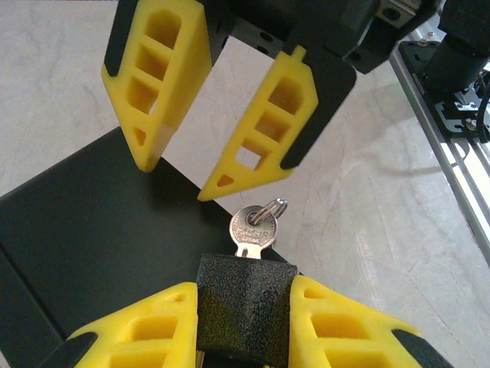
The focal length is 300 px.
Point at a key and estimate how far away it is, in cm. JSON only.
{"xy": [250, 238], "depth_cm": 10.1}
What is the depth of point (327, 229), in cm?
31.1
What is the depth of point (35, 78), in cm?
43.1
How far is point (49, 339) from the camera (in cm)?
9.5
